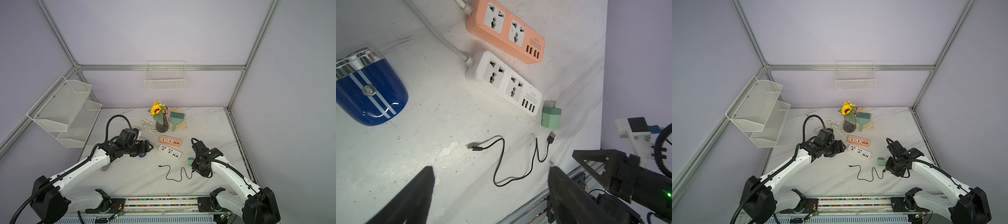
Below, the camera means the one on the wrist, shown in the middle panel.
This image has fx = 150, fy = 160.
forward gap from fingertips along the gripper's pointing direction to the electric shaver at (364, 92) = 6.5 cm.
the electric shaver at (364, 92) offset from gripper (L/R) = 12.6 cm to the left.
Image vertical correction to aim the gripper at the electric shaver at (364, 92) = Up.
